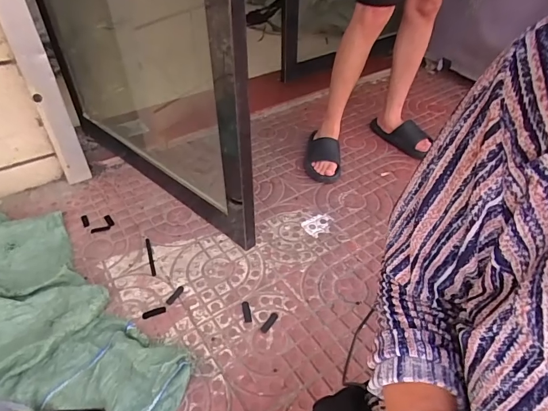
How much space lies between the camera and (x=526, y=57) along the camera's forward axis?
0.176 m

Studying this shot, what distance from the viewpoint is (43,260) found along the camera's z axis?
40.58 inches

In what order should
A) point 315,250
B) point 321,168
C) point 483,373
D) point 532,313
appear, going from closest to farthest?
point 532,313 < point 483,373 < point 315,250 < point 321,168

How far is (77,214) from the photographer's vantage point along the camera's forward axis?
1199 millimetres

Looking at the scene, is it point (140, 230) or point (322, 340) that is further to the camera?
point (140, 230)

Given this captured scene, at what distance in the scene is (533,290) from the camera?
0.184 metres

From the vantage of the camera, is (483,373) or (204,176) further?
(204,176)

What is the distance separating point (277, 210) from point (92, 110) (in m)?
0.869

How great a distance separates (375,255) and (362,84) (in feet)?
4.177

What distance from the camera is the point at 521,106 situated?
17.4 cm

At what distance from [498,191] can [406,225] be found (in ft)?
0.376

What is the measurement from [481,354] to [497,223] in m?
0.076

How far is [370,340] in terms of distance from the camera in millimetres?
881

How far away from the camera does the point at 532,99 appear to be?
0.170 m

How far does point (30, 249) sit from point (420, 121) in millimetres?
1631

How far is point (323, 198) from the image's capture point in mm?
1292

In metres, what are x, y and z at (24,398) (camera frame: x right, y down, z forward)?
(-0.484, 0.374, 0.733)

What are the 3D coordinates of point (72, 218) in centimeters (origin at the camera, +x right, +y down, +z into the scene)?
(-63.6, 4.1, 118.6)

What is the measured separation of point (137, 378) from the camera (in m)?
0.777

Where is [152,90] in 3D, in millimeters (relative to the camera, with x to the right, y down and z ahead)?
(-512, -484, 1575)

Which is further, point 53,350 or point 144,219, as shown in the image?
point 144,219

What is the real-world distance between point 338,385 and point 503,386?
25.76 inches

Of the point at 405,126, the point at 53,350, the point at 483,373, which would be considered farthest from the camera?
the point at 405,126
